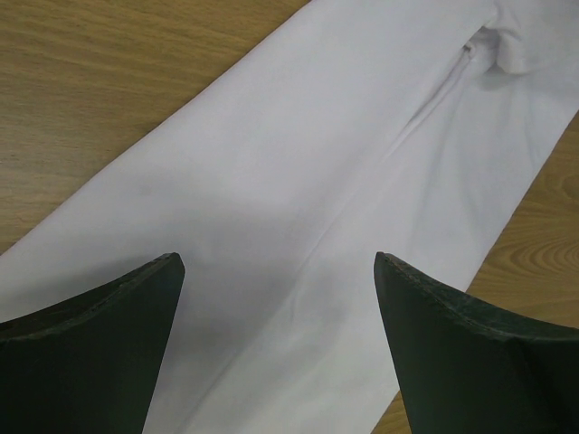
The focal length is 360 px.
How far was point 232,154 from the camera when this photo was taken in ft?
0.582

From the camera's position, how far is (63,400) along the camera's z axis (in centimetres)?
7.4

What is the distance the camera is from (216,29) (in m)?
0.174

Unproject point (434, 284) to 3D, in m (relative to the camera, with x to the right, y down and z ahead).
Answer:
(0.042, 0.018, 0.105)

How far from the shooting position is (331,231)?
0.207 metres

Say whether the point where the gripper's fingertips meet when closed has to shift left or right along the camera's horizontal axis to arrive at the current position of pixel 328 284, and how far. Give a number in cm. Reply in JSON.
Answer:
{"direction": "right", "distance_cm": 2.7}

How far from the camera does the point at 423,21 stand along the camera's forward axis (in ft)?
0.803

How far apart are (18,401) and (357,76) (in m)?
0.215

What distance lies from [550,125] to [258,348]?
33.5cm

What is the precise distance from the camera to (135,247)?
0.155 meters

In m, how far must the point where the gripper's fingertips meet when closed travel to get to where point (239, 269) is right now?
0.037

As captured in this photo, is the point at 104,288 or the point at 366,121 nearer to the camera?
the point at 104,288

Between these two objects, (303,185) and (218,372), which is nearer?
(218,372)

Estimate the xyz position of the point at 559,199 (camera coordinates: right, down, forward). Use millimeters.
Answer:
(256, -22, 334)

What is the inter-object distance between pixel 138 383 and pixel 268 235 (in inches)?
3.77

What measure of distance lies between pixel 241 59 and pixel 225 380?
0.531 ft

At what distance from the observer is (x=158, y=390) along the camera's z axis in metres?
0.160

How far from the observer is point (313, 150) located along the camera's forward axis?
0.659 ft

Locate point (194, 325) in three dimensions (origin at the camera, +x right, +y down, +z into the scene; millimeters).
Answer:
(-47, 49, 168)

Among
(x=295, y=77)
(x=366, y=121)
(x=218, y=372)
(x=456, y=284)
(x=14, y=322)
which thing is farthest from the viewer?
(x=456, y=284)

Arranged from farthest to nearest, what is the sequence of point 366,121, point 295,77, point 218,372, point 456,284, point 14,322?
point 456,284
point 366,121
point 295,77
point 218,372
point 14,322

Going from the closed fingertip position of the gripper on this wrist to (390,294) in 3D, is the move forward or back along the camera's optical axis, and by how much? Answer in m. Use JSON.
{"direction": "back", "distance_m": 0.020}

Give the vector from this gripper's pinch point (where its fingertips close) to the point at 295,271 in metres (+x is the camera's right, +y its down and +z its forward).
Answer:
(0.008, 0.011, 0.046)

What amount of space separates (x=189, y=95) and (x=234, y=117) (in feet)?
0.078

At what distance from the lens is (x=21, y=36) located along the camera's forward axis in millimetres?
136

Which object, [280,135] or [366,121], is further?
[366,121]

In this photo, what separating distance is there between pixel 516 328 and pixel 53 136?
167 mm
